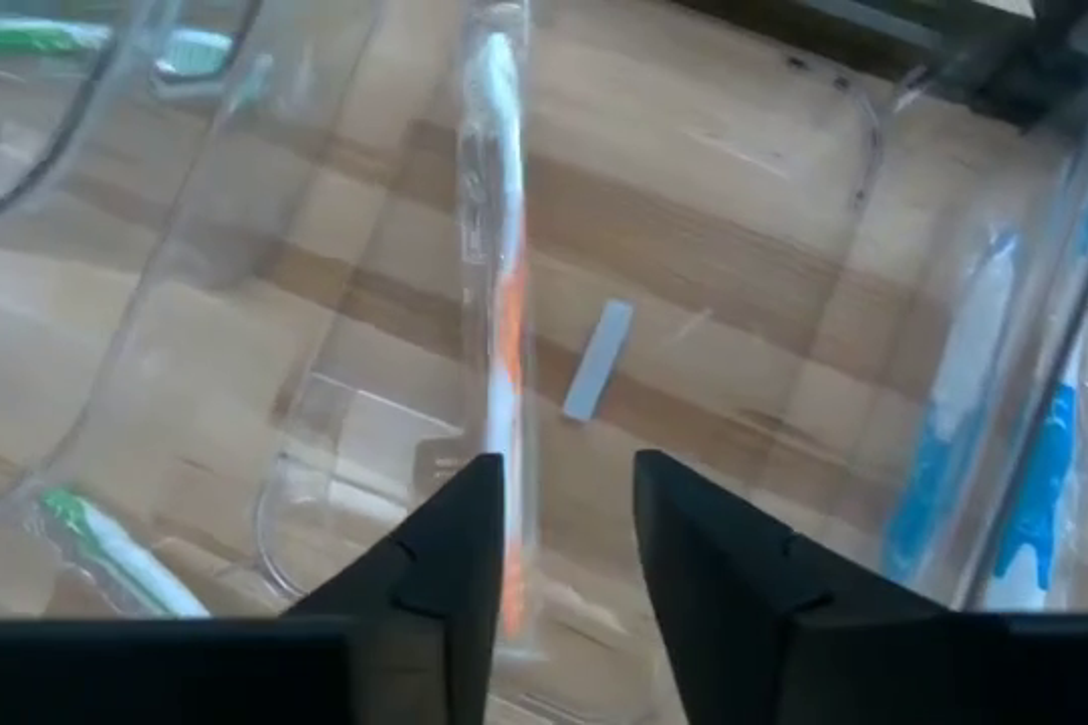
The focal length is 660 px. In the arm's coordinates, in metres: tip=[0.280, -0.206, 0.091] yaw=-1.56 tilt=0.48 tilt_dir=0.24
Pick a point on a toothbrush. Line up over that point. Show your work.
Toothbrush: at (954, 413)
Going straight down, the gripper lands at: (586, 452)
Gap right in the image ≈ 0.110 m
Gap up in the image ≈ 0.012 m
Image right, in the arm's axes = (cos(yaw), sin(yaw)) = (cos(-1.56), sin(-1.56)) = (0.011, -1.000)
Image up, in the arm's axes = (-sin(yaw), cos(yaw)) = (1.000, 0.011)
Move = gap right × image right + gap up × image up = 0.110 × (0.011, -1.000) + 0.012 × (1.000, 0.011) = (0.013, -0.110) m
Goal = tip + move = (0.280, -0.206) + (0.013, -0.110) = (0.293, -0.316) m
Length of the move = √(0.013² + (-0.110)²) = 0.111 m
Already lined up (within 0.02 m)? 0.111 ≥ 0.02, so no
